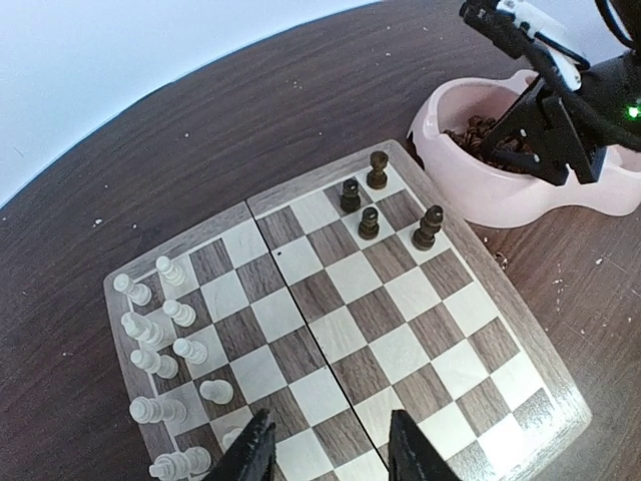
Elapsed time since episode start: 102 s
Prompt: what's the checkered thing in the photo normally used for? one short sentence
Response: It's normally used for playing board games like chess.

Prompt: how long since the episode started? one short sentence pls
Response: It has been 102 s since the episode started.

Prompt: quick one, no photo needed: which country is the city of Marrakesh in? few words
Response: Morocco

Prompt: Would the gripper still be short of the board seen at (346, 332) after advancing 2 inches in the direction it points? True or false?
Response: True

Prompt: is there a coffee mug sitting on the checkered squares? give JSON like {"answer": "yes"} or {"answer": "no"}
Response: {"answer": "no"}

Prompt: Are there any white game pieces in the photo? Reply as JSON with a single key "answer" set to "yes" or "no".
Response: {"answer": "yes"}

